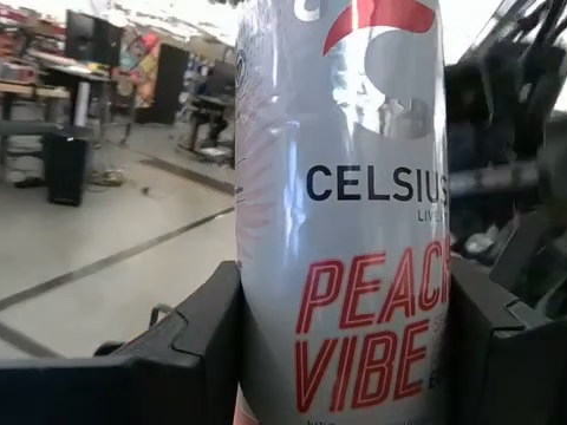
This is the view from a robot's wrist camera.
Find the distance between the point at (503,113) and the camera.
Its depth is about 0.26 m.
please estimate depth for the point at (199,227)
It's roughly 3.45 m from the lens.
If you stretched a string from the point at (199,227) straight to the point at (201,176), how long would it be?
Best guess: 1.80 m.
